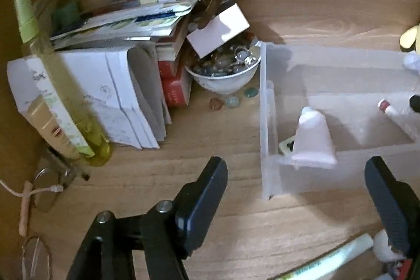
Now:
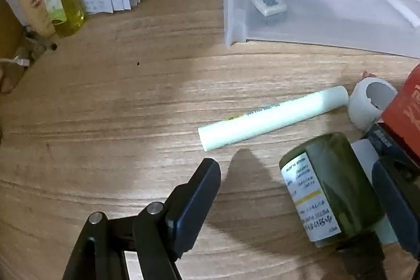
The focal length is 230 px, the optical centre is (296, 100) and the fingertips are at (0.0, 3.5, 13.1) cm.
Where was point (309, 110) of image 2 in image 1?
[343, 261]
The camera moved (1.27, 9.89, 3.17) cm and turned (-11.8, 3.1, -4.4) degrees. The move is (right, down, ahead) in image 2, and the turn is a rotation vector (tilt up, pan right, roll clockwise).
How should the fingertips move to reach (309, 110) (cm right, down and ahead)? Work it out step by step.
In image 1: (343, 261)
Lens distortion: too large to triangulate
Depth: about 15.6 cm
Right of the camera = (x - centre x) * depth / focal length = (309 - 296) * 15.6 / 230 = 0.9 cm
Down from the camera = (y - centre y) * depth / focal length = (110 - 100) * 15.6 / 230 = 0.7 cm
From the fingertips = (right, down, depth) - fingertips = (0.9, 0.7, 15.6) - (0.0, 3.5, 13.1) = (0.9, -2.8, 2.5) cm
If I closed now, would that point be between the fingertips? no
